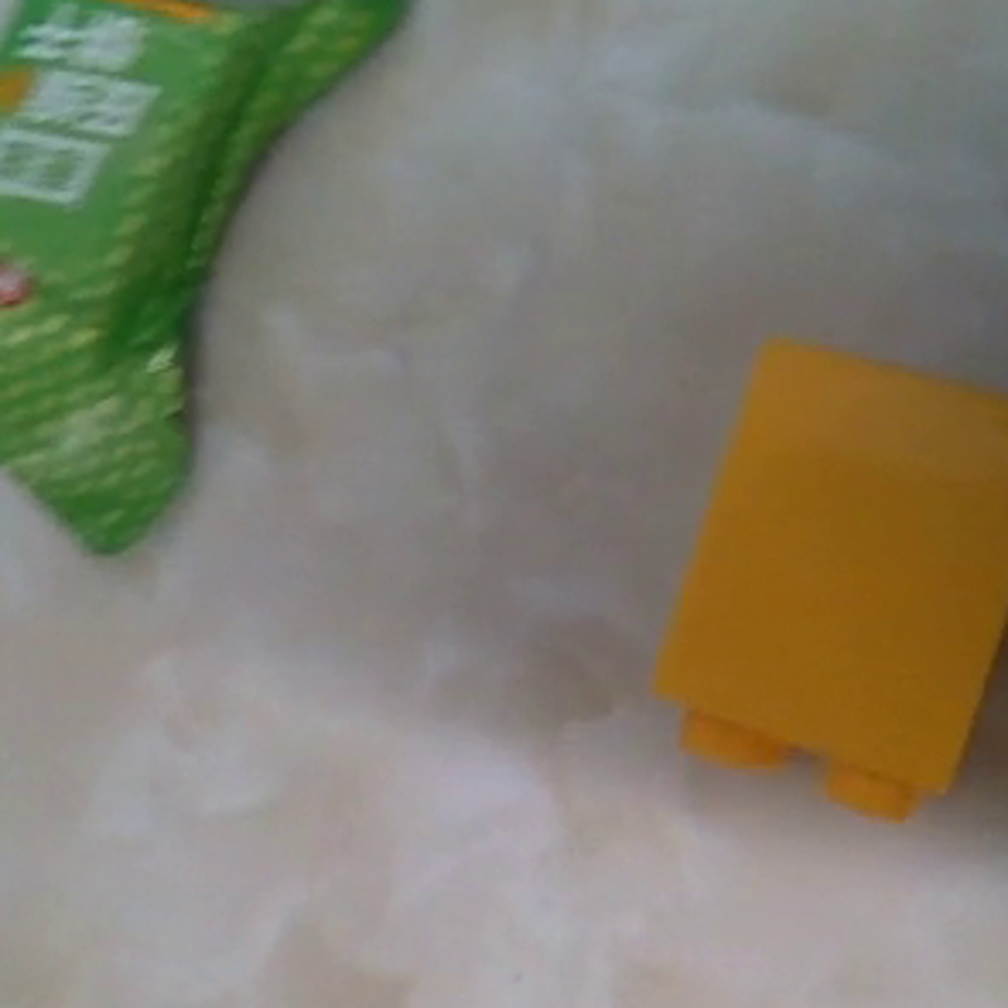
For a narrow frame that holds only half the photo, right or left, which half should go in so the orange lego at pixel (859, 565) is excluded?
Left.
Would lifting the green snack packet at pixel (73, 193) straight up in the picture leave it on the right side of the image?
No.
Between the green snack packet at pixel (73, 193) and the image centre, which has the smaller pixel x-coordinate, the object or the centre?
The object.
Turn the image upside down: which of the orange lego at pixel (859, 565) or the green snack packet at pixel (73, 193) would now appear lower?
The green snack packet.
